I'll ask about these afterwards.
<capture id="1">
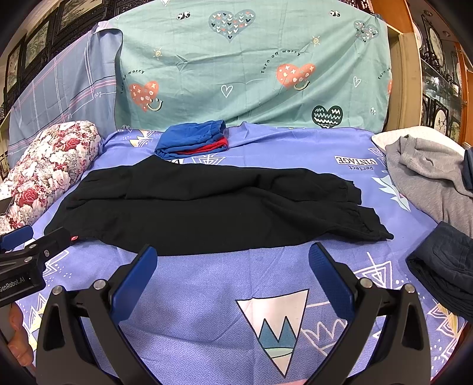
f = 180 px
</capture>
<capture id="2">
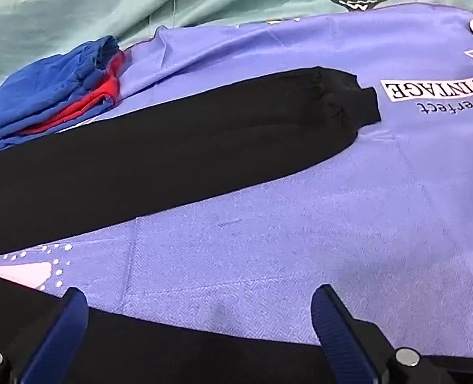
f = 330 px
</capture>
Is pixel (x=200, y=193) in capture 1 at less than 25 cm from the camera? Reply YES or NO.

NO

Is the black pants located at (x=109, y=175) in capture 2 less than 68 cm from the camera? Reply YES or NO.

YES

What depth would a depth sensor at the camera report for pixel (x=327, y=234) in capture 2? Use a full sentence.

Relative to the camera, pixel (x=327, y=234) in capture 2 sits at a depth of 24.4 cm.

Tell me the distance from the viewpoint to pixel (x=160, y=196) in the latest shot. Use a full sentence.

In camera coordinates, pixel (x=160, y=196) in the latest shot has a depth of 29.0 cm.

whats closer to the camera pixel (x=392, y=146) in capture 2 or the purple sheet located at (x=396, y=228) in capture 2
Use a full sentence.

When pixel (x=392, y=146) in capture 2 and the purple sheet located at (x=396, y=228) in capture 2 are compared by distance to the camera, the closer is the purple sheet located at (x=396, y=228) in capture 2.

